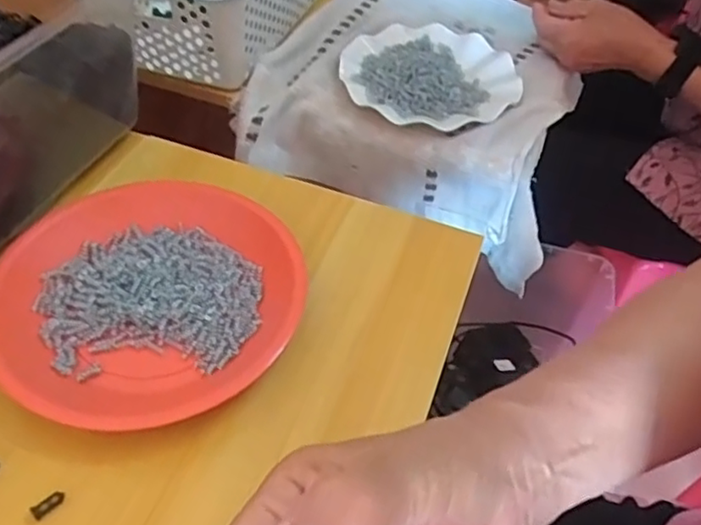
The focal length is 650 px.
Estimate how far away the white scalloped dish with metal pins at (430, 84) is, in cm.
68.8
